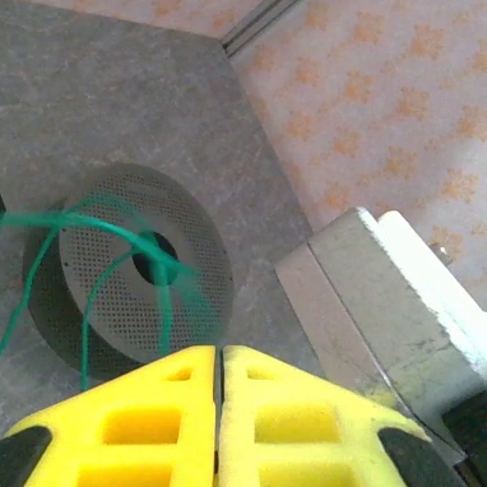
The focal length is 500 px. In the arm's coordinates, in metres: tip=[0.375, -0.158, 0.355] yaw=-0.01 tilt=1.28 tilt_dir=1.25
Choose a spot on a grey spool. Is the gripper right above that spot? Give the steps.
Grey spool: pixel (188, 218)
Where the gripper would land: left of the image
Error right in the image ≈ 0.204 m
Error up in the image ≈ 0.278 m
Image right, in the arm's axes = (cos(yaw), sin(yaw)) = (cos(-0.01), sin(-0.01)) = (1.000, -0.010)
Image up, in the arm's axes = (-sin(yaw), cos(yaw)) = (0.010, 1.000)
Move = error right × image right + error up × image up = 0.204 × (1.000, -0.010) + 0.278 × (0.010, 1.000) = (0.207, 0.276) m
Goal = tip + move = (0.375, -0.158) + (0.207, 0.276) = (0.582, 0.118) m
Distance to move = √(0.207² + 0.276²) = 0.345 m
Lined up (within 0.02 m)? 0.345 ≥ 0.02, so no
